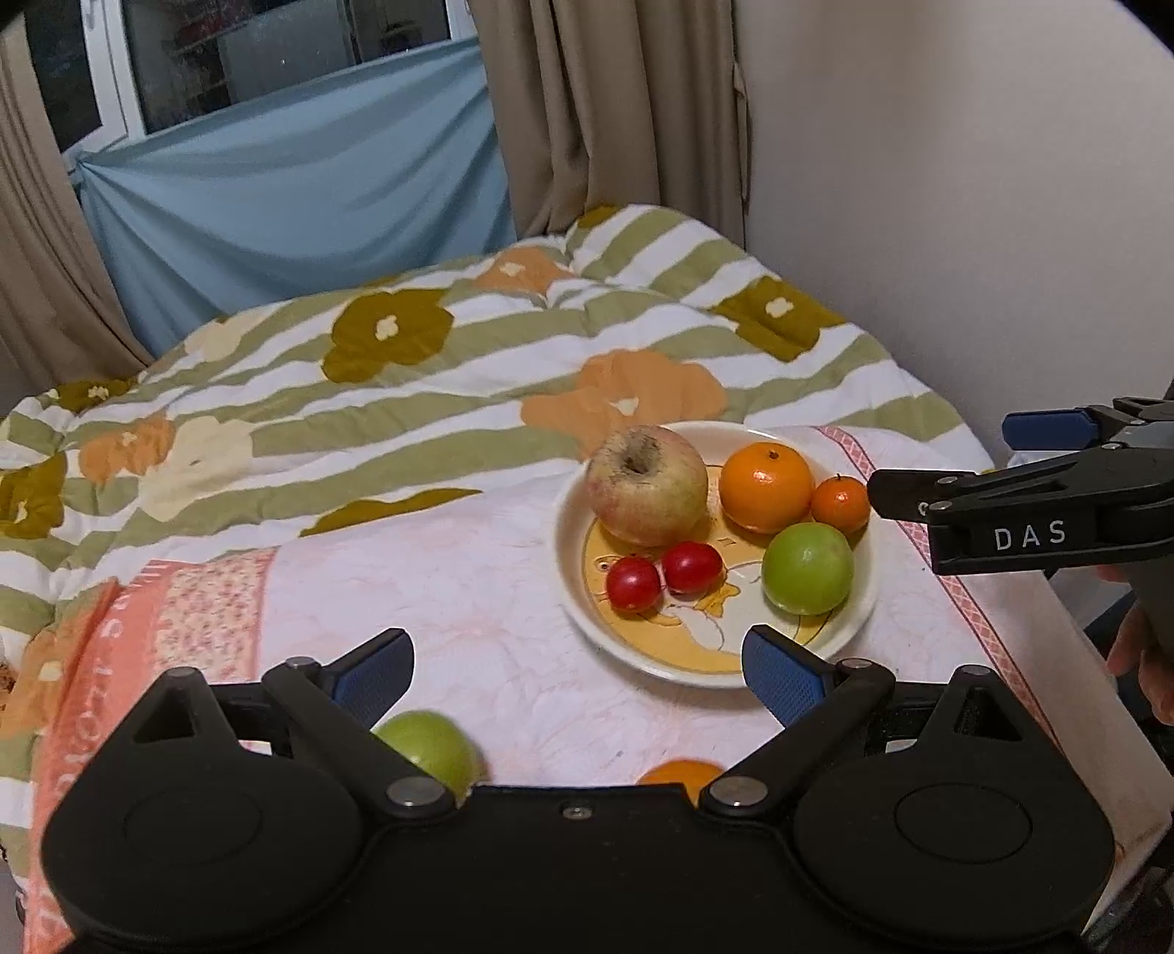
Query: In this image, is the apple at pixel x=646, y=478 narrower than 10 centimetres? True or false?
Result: True
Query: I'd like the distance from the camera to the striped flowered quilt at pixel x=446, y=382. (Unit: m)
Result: 0.809
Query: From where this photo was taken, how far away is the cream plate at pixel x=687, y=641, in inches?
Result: 11.6
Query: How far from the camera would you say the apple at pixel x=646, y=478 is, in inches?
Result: 11.9
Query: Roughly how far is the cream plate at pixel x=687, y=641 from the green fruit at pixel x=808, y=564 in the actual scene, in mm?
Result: 79
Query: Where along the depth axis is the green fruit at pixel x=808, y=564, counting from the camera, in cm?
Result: 27.2
